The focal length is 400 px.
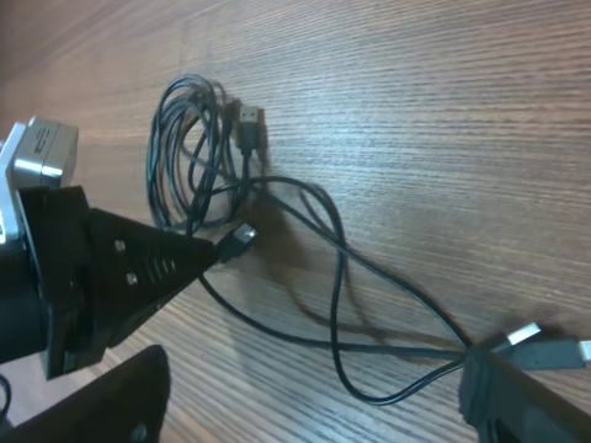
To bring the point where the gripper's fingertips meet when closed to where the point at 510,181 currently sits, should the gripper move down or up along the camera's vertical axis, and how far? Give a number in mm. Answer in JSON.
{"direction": "up", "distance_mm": 52}

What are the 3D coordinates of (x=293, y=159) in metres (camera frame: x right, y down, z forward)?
(-0.001, -0.039, 0.252)

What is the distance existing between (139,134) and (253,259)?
0.190 meters

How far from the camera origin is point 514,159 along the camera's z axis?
0.167 meters

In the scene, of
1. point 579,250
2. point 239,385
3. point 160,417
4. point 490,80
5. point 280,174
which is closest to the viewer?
point 160,417

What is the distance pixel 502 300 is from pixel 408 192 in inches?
2.65

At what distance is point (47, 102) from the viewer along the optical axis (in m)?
0.543

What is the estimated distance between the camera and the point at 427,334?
191 millimetres

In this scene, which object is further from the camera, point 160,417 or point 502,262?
point 502,262

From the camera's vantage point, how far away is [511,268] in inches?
6.56

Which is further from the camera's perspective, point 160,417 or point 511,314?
point 511,314

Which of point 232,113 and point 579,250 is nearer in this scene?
point 579,250

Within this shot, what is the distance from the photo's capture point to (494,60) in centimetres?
17.3

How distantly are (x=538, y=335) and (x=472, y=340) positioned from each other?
2.8 cm

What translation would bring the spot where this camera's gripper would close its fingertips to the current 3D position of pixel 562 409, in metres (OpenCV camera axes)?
(0.037, -0.004, -0.033)

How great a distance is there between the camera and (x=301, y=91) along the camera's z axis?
0.818 feet

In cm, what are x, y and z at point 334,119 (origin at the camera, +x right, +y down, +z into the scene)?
(2.3, -5.9, 23.1)

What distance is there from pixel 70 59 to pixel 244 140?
350mm

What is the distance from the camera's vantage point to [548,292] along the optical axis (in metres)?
0.157

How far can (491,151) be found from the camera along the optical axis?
17.3cm

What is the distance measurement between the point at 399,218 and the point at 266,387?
0.476 feet

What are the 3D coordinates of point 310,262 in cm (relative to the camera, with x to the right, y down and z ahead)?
(1.0, 2.5, 24.1)

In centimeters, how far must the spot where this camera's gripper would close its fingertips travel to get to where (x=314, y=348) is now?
14.9

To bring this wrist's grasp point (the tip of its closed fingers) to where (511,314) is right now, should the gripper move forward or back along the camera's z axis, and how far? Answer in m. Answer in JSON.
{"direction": "forward", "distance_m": 0.071}

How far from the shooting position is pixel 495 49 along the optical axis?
0.173 meters

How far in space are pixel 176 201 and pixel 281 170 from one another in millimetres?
118

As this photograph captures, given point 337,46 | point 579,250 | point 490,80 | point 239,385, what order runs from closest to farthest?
point 579,250, point 490,80, point 337,46, point 239,385
